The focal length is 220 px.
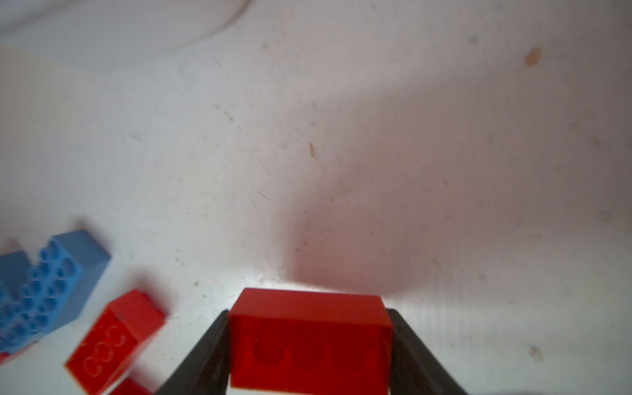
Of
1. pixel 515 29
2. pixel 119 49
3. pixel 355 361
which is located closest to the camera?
pixel 355 361

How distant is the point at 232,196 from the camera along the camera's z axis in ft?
0.453

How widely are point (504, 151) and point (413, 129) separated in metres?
0.043

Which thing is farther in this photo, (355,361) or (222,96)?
(222,96)

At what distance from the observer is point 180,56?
0.442 ft

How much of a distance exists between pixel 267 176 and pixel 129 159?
98 mm

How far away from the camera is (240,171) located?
135mm

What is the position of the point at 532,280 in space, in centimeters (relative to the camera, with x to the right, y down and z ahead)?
(11.4, 3.9, 11.1)

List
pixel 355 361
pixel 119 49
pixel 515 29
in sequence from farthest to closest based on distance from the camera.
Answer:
pixel 119 49 → pixel 515 29 → pixel 355 361

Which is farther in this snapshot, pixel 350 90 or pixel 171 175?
pixel 171 175

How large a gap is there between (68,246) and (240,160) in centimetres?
13.0

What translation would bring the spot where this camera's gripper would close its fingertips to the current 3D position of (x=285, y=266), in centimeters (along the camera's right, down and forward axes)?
(-1.1, -1.0, 4.2)

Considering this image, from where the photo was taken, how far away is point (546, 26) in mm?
100

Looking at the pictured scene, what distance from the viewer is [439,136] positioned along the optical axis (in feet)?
0.370

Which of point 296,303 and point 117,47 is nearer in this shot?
point 296,303

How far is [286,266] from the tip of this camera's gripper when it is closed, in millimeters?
44

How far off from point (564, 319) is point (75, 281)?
28.2cm

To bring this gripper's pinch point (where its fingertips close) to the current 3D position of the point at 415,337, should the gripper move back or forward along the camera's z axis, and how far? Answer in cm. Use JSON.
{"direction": "back", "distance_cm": 1.9}

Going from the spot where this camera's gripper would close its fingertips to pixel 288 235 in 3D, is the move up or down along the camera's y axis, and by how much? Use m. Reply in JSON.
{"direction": "up", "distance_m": 0.028}

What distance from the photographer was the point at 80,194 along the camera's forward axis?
16.2 centimetres

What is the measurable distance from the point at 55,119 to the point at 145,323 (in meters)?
0.151

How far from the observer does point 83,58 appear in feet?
0.488

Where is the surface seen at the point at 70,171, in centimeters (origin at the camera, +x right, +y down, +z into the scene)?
(-16.9, -1.7, 16.1)

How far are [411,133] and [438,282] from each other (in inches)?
2.99

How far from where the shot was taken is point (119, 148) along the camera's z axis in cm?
15.0

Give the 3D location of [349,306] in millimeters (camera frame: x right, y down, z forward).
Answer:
(18, 41, 87)

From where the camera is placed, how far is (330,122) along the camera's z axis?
12.3 cm
